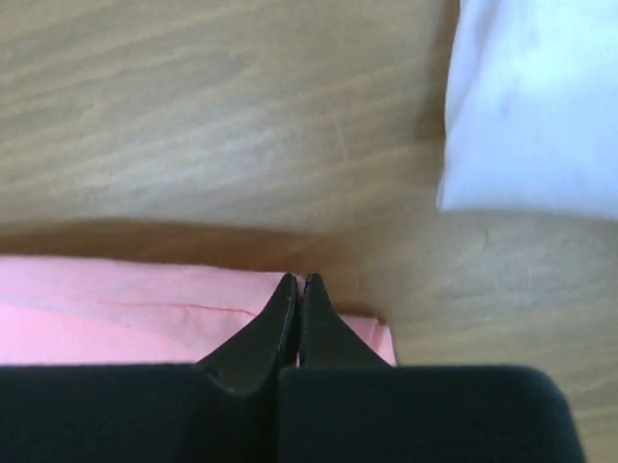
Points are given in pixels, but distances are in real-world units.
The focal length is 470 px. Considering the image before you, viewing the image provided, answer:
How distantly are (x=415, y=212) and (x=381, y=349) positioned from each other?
0.058 metres

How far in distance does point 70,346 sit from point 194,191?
96 mm

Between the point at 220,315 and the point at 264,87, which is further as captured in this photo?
the point at 220,315

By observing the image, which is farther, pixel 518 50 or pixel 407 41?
pixel 407 41

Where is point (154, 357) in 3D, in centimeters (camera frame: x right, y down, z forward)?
(-6.9, 5.6, 20.8)

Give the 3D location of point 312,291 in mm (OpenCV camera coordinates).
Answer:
(1, 16, 127)

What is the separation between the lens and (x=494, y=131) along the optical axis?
0.120 m

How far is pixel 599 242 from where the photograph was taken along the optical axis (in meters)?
0.170

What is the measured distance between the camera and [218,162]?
0.595 feet

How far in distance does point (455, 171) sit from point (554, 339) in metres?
0.101

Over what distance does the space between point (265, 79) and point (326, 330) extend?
0.107 m

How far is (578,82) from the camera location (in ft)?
0.364

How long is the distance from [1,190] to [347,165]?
147 millimetres

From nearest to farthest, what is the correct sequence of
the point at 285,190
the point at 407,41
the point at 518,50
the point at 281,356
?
the point at 281,356 < the point at 518,50 < the point at 407,41 < the point at 285,190

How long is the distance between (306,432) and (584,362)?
0.194 m

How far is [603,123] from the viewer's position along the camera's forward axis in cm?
11.3

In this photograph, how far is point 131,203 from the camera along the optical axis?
191 mm

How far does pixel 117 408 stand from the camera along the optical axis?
0.108ft

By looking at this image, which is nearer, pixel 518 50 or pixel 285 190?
pixel 518 50

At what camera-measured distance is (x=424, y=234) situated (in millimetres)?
179

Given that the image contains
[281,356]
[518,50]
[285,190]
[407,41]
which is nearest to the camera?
[281,356]

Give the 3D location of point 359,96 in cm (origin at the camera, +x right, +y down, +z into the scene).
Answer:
(1.8, -4.9, 16.7)

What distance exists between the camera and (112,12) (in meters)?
0.169
